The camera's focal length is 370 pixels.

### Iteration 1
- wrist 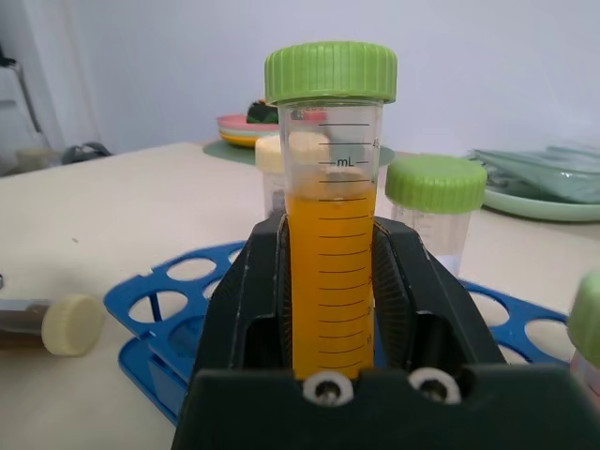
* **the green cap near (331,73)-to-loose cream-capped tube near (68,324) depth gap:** 4.8 inches
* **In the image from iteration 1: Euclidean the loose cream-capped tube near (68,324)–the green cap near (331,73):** 7.9 inches

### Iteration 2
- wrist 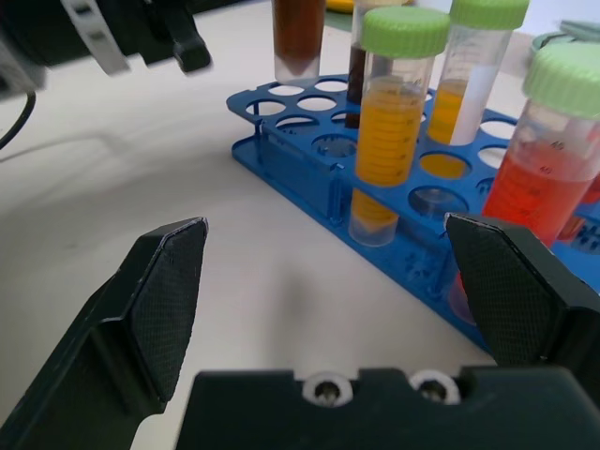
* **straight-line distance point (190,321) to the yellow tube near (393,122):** 4.8 inches
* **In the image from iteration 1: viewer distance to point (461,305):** 2.6 inches
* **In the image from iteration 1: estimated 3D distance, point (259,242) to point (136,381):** 5.7 inches
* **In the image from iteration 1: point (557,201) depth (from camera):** 13.5 inches
